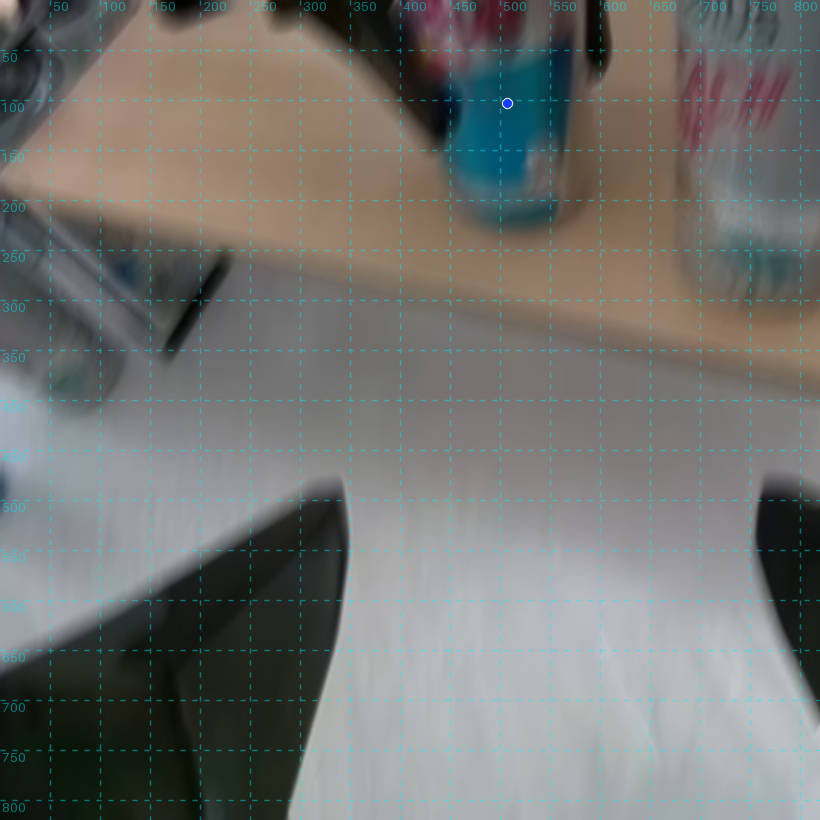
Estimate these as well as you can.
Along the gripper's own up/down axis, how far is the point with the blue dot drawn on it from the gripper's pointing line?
Up: 6.3 centimeters
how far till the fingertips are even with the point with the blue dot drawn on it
14.2 centimeters
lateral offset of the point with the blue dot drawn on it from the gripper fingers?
Left: 0.4 centimeters
